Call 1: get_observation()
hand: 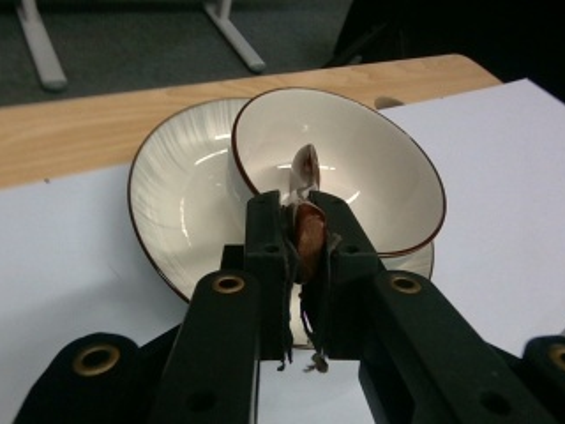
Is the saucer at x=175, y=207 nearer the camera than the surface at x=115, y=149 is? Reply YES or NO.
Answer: YES
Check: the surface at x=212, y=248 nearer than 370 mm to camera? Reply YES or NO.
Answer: YES
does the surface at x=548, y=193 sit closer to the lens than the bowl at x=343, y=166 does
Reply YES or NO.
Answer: NO
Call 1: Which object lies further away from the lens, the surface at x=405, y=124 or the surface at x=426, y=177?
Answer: The surface at x=405, y=124 is further away.
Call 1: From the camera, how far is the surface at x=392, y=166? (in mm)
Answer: About 226 mm.
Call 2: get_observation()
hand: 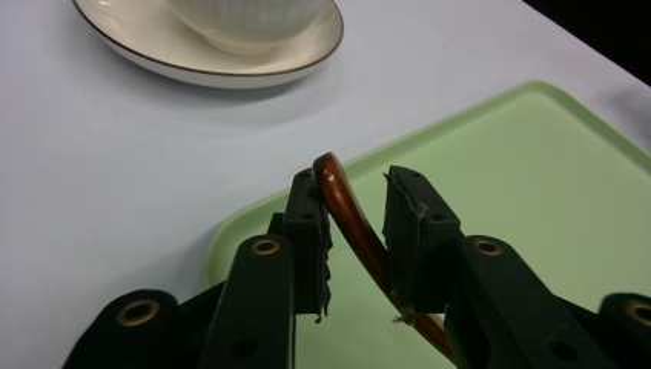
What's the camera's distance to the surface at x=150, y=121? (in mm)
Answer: Depth: 196 mm.
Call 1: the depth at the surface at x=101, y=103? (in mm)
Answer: Roughly 301 mm.
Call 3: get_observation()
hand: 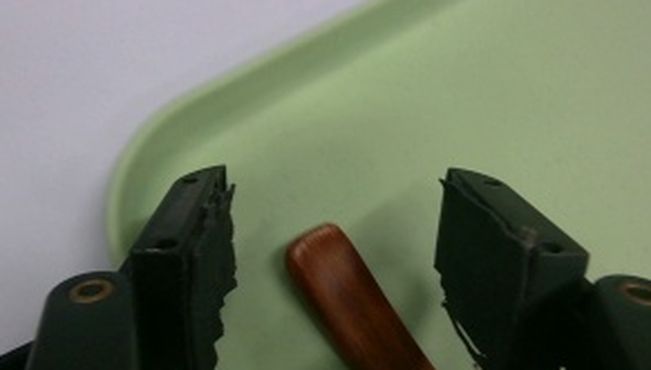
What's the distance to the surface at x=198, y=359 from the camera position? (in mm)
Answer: The camera is 74 mm from the surface at x=198, y=359.
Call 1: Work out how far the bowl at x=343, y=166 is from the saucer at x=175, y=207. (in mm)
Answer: Around 104 mm.
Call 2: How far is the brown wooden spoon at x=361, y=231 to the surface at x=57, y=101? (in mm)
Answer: 198 mm
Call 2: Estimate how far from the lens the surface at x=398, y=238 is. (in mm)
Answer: Roughly 90 mm from the viewpoint.
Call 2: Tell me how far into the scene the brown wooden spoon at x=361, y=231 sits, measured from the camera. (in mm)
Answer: Somewhere near 93 mm.
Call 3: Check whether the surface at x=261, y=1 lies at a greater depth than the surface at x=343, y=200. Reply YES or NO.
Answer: YES
